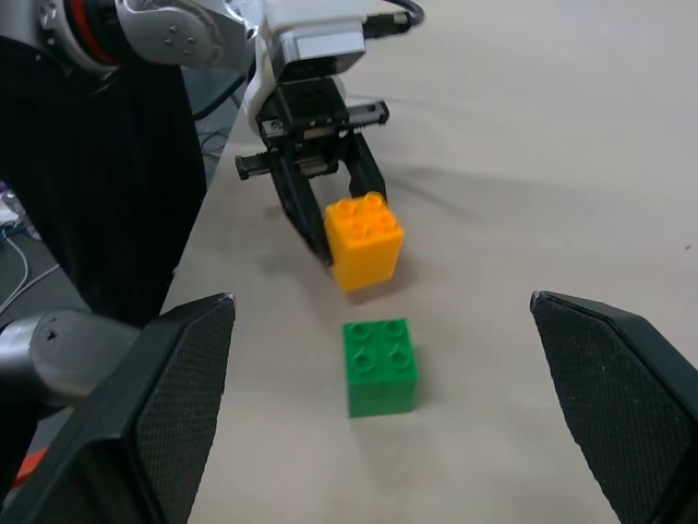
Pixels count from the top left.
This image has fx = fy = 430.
### Is pixel x=199, y=355 farther from the camera than pixel x=46, y=46?
no

### Can you estimate how far pixel x=83, y=80 is from pixel x=339, y=476?
0.296 metres

### Which is nearest the camera out of pixel x=681, y=475 and pixel x=339, y=476?
pixel x=681, y=475

### nearer the camera? pixel x=83, y=80 or pixel x=690, y=367
pixel x=690, y=367

### For this image, determine the depth of pixel x=620, y=453.
0.071 metres

### For the log: distance between pixel x=681, y=475 and pixel x=690, y=367?
0.016 metres

